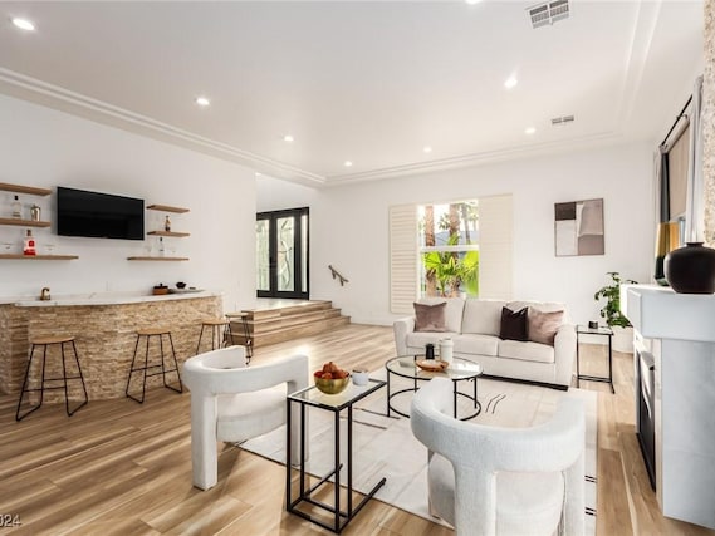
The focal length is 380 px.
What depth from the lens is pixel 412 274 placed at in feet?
25.5

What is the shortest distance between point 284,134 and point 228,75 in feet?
5.77

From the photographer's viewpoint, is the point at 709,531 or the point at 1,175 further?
the point at 1,175

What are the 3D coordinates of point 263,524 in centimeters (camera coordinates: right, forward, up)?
(-48, 194, -130)

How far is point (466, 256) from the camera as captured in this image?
7348mm

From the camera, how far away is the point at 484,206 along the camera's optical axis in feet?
22.9

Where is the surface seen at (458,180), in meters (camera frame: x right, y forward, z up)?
(1.91, 7.27, 1.67)

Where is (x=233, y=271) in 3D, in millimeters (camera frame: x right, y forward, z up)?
(-2261, 6901, -67)

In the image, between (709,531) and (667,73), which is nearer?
(709,531)

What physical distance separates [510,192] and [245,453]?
595 cm

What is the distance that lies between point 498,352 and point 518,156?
3.72 meters

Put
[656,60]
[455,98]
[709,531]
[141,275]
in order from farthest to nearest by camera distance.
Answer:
[141,275] > [455,98] > [656,60] > [709,531]

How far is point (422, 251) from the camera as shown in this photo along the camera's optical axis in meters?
7.82

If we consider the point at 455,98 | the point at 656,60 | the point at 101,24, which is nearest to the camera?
the point at 101,24

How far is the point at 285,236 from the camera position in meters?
9.81

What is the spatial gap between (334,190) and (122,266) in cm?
480

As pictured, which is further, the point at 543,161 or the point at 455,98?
the point at 543,161

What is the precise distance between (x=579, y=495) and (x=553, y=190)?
5790 millimetres

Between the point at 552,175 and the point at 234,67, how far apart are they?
5198mm

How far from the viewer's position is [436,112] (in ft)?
15.9

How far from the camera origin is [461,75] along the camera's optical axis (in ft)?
13.0

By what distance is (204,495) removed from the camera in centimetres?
217

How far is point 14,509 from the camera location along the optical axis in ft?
6.71
